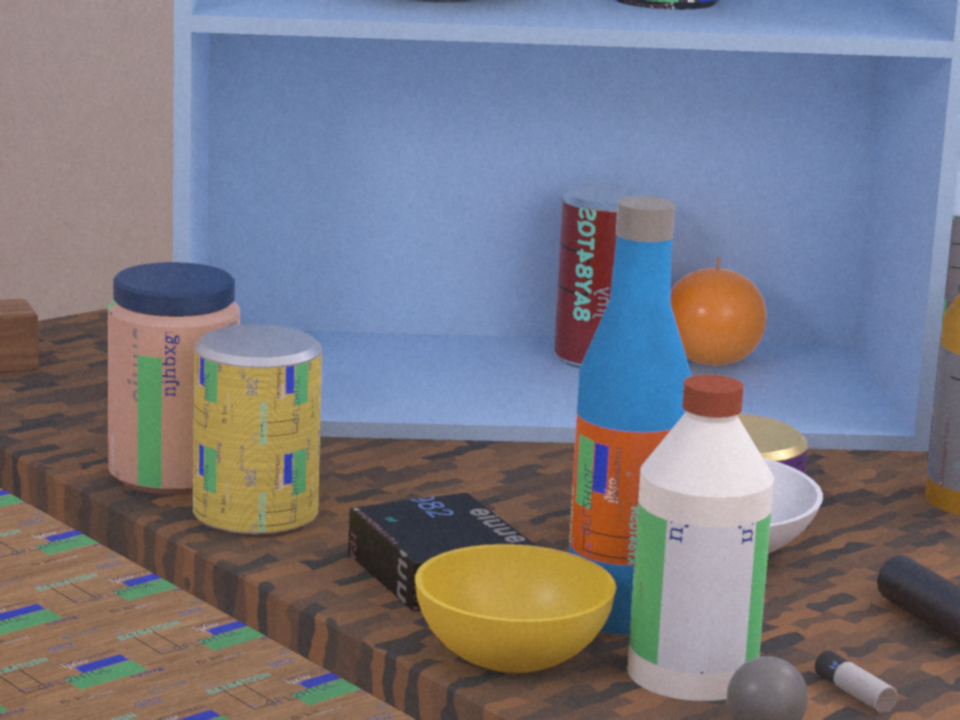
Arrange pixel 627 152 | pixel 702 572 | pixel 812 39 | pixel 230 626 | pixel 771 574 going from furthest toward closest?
1. pixel 230 626
2. pixel 627 152
3. pixel 812 39
4. pixel 771 574
5. pixel 702 572

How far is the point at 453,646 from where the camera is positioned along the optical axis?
1254 millimetres

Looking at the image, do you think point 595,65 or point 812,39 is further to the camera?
point 595,65

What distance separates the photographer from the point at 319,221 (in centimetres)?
177.5

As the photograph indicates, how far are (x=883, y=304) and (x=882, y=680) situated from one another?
19.77 inches

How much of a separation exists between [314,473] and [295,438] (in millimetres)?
33

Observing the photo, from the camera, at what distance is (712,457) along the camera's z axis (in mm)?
1218

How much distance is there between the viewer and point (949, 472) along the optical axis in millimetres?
1516

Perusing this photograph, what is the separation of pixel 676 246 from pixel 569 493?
32.7 centimetres

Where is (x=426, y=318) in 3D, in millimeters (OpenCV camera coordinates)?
(-39, -30, 1801)

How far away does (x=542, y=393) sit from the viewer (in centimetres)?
168.1

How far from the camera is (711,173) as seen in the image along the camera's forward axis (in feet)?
5.835

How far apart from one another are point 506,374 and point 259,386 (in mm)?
349

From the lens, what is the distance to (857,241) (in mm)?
1799

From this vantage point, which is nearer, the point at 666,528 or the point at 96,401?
the point at 666,528

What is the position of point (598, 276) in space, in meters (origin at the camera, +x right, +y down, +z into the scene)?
(0.082, -0.058, 1.710)

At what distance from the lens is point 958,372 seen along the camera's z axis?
1498mm
